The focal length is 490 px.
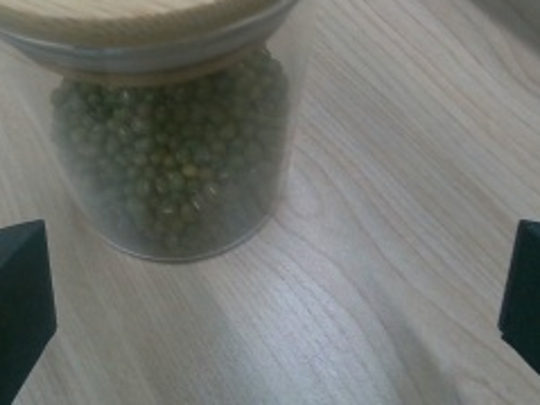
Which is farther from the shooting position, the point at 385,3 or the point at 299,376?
the point at 385,3

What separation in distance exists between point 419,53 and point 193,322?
11.9 cm

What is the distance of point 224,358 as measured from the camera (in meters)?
0.118

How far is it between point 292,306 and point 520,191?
0.076 metres

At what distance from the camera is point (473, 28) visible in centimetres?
18.1

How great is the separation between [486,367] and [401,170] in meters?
0.058

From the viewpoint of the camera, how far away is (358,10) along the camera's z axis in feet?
0.602

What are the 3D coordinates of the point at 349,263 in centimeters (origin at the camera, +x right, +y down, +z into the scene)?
(2.1, 1.6, 13.3)

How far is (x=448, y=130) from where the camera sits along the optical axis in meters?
0.157

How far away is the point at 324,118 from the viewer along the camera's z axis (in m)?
0.157

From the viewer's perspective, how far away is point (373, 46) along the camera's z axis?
17.4 cm

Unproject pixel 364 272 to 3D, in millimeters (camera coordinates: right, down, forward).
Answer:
(25, 18, 132)

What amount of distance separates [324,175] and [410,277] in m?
0.037

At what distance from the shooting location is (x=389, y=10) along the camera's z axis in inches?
7.25

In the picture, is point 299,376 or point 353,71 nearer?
point 299,376

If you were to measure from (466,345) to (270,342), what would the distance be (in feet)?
0.158

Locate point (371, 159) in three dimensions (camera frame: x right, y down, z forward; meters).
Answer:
(0.030, -0.013, 0.150)

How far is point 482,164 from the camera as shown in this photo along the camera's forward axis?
151 mm

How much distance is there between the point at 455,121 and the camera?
159mm
